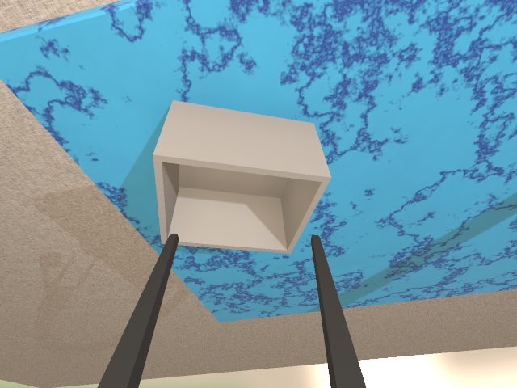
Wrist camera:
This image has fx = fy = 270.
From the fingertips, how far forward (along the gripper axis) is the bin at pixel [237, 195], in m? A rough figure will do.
0.15 metres
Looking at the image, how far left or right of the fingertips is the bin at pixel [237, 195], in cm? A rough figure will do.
2 centimetres to the left
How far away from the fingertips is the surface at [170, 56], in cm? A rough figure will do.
16 centimetres
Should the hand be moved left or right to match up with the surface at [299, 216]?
Right
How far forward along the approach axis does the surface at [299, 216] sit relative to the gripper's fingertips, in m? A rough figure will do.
0.09 metres
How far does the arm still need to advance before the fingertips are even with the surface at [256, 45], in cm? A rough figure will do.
14 centimetres
